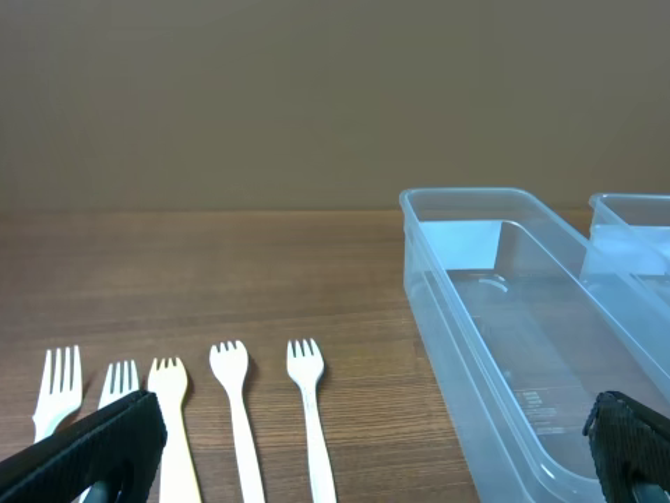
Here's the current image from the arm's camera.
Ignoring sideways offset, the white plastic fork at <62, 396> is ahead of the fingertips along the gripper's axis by 6.7 in.
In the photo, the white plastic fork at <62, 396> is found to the left of the gripper.
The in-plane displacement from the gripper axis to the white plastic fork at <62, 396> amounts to 8.9 in left and 6.2 in down.
